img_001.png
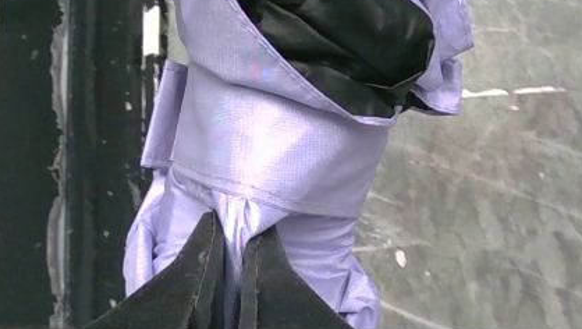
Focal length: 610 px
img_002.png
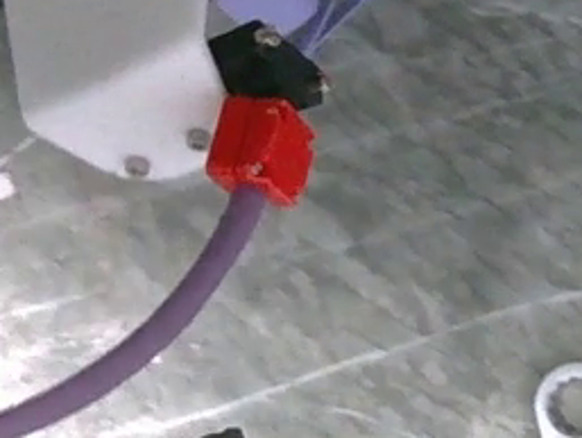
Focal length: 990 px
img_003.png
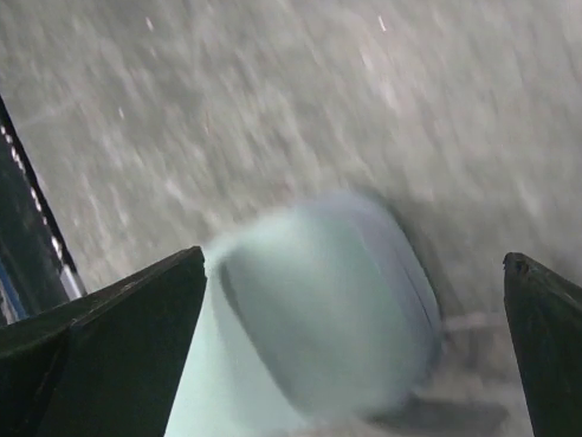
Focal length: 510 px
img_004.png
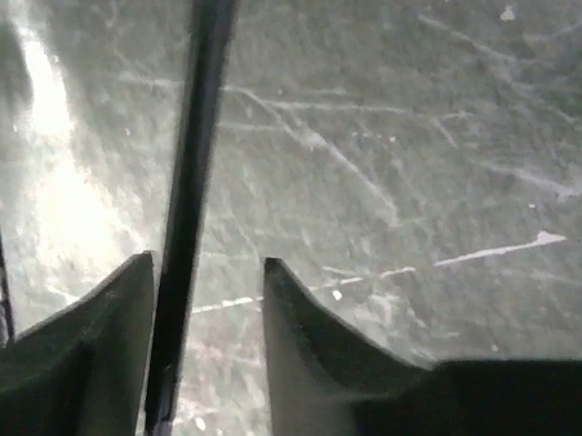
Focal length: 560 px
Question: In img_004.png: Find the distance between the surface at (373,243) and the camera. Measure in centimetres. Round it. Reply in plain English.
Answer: The estimated depth of the surface at (373,243) from the camera is 44 centimetres.

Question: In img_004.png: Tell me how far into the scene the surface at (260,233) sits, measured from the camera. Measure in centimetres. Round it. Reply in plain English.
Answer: The estimated depth of the surface at (260,233) from the camera is 44 centimetres.

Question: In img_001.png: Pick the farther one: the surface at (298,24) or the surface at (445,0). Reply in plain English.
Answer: Checking the surface at (298,24) against the surface at (445,0), the farther from the camera turns out to be the surface at (445,0).

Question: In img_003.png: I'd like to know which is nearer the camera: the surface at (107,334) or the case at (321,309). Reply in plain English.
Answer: Comparing the surface at (107,334) and the case at (321,309), the smaller distance from the camera belongs to the surface at (107,334).

